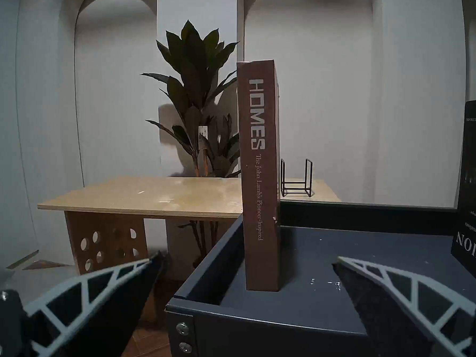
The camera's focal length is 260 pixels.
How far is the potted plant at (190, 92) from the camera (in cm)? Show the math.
True size: about 68.6 cm
Endpoints: (189, 21), (191, 157)
Size in pixels = sqrt((191 - 189)^2 + (157 - 21)^2) = 136 px
Depth = focal length * true size / size in pixels = 260 * 68.6 / 136 = 131.1 cm
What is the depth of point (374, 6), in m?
1.37
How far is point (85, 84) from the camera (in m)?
1.76
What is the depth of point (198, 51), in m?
1.18
